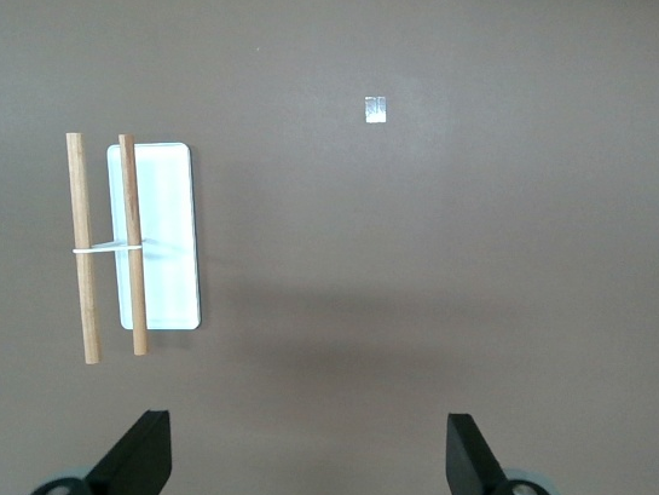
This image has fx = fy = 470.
Which is farther away in this picture, point (655,163) or point (161,483)?

Point (655,163) is farther.

Estimate the camera's range to point (535,68).

21.1 in from the camera.

What's the z-distance of point (370,150) from the camera?

Somewhere near 22.4 in.

What distance separates point (302,476) from the camera?

Close to 24.8 in.

Camera distance of point (67,38)?

About 23.1 in.

What depth would a depth sensor at the camera report for point (637,471)?

Depth: 23.0 in.

need distance point (302,476) to point (637,471)

Somewhere around 17.0 in.

